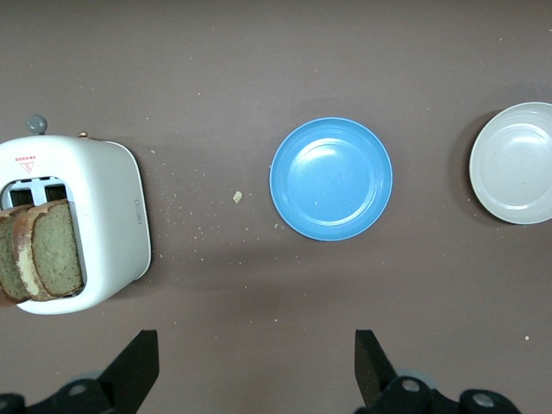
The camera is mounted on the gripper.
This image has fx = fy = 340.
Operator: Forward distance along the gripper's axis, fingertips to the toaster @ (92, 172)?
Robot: 256 mm in the pointing direction.
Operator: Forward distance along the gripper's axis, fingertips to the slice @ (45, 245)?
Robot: 195 mm in the pointing direction.
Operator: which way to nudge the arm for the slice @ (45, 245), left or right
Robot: Left.
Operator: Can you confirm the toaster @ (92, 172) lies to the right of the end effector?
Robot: No.
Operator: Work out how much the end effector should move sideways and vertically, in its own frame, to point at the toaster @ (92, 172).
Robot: It's 221 mm to the left and 87 mm up in the gripper's frame.
